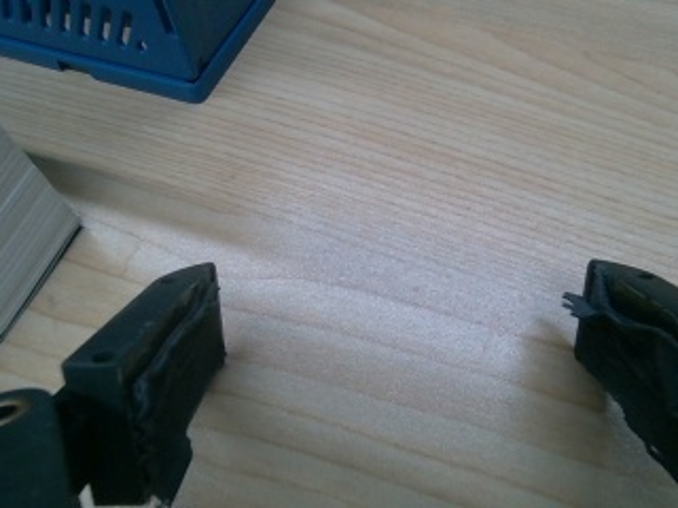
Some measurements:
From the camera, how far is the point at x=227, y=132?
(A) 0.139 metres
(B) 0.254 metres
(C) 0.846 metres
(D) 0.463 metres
(A)
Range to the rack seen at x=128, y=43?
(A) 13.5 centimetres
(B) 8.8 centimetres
(A)
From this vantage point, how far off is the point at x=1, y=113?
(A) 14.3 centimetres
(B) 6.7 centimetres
(A)
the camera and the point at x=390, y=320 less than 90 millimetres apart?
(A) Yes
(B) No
(B)
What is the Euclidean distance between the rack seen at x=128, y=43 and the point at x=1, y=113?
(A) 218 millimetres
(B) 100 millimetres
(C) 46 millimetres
(C)
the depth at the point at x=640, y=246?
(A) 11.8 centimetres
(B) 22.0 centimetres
(A)
